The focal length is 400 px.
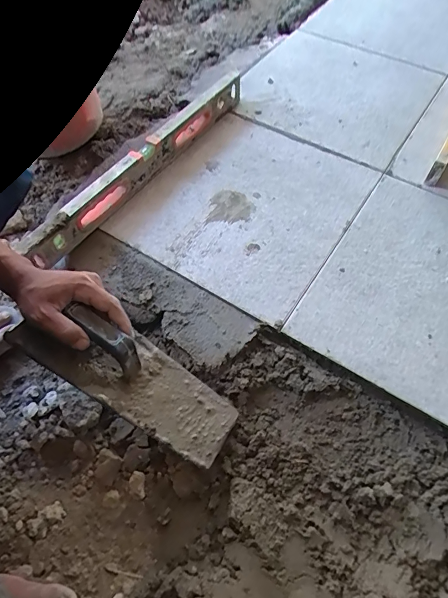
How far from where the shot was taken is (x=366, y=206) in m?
0.738

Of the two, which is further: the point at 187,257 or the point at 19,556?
the point at 187,257

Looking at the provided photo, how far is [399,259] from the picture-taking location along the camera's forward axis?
653 mm

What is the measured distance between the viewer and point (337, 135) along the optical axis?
84.6 cm

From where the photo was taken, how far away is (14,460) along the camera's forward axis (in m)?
0.545

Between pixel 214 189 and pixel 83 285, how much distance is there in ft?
1.182

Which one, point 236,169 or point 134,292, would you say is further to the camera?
point 236,169

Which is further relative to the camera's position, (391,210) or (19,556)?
(391,210)

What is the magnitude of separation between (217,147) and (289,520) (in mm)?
652

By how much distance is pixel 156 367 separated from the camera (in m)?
0.532

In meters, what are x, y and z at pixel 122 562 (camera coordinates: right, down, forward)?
(-0.123, 0.319, 0.486)

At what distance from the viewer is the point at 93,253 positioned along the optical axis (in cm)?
66.5

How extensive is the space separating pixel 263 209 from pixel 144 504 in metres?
0.498

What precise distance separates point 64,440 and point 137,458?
4.24 inches

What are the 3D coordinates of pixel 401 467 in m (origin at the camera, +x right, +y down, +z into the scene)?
(0.228, 0.215, 0.515)

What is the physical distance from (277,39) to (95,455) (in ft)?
3.570

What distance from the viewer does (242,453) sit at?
0.523 m

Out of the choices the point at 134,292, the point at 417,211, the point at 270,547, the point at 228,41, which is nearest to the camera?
the point at 270,547

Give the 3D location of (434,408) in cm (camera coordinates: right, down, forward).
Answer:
(27.3, 14.2, 52.0)

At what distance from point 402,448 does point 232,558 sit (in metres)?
0.257

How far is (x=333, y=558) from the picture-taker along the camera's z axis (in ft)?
1.521

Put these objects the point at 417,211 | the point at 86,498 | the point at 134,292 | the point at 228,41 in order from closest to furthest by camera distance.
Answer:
the point at 86,498 < the point at 134,292 < the point at 417,211 < the point at 228,41

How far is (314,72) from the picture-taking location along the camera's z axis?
0.962 metres
